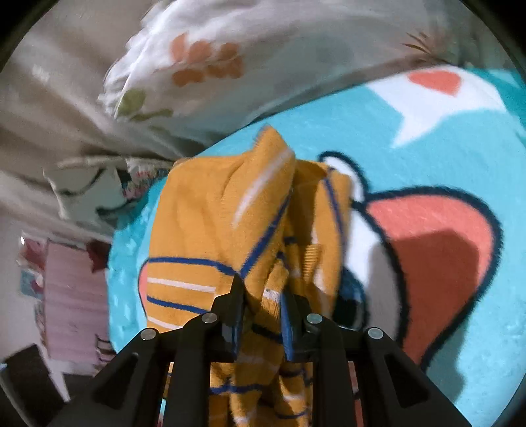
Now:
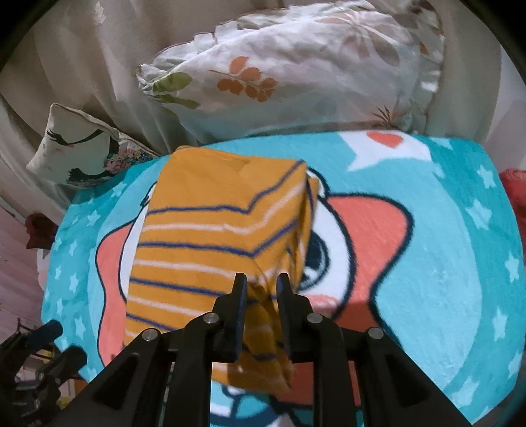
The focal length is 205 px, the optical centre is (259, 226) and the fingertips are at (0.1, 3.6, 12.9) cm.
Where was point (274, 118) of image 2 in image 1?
[270, 91]
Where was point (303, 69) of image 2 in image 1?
[266, 11]
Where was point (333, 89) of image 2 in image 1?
[327, 23]
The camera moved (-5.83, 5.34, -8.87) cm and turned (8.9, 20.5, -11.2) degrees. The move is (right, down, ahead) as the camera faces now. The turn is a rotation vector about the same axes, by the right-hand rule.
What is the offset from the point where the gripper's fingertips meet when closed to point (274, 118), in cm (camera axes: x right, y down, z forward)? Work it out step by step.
Same point in image 1: (270, 91)
Lens distortion: large, but it mostly cancels out here
With the camera's turn undone = (270, 91) rotated by (-8.9, -20.5, 11.2) degrees = (219, 128)
Parallax in x = 219 - 274 = -55 px
Pixels from centre = 219 - 259 = -40 px
Depth = (focal length * move right - pixels from centre * move ahead) / parallax = (205 * (-5.83) - (-40) * (-8.87)) / (-55) = (-1195.15 - 354.8) / (-55) = -1549.95 / (-55) = 28.2 cm
Right of the camera ≈ 2.2 cm
Down from the camera ≈ -16.5 cm
From the fingertips = (right, down, depth) - fingertips = (2.2, -16.5, 28.2) - (0.1, 3.6, 12.9) = (2.1, -20.1, 15.3) cm
If I closed now, would that point be between the fingertips? no
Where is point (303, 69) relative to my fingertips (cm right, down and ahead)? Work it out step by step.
Same point in image 1: (266, 11)
Lens distortion: large, but it mostly cancels out here
With the camera's turn undone = (266, 11) rotated by (-8.9, -20.5, 11.2) degrees = (230, 64)
Parallax in x = 230 - 303 = -73 px
Pixels from centre = 230 - 259 = -29 px
Depth = (focal length * move right - pixels from centre * move ahead) / parallax = (205 * (-5.83) - (-29) * (-8.87)) / (-73) = (-1195.15 - 257.23) / (-73) = -1452.38 / (-73) = 19.9 cm
Right of the camera ≈ 5.6 cm
Down from the camera ≈ -20.0 cm
From the fingertips = (right, down, depth) - fingertips = (5.6, -20.0, 19.9) - (0.1, 3.6, 12.9) = (5.5, -23.6, 7.0) cm
If I closed now, would that point be between the fingertips? no
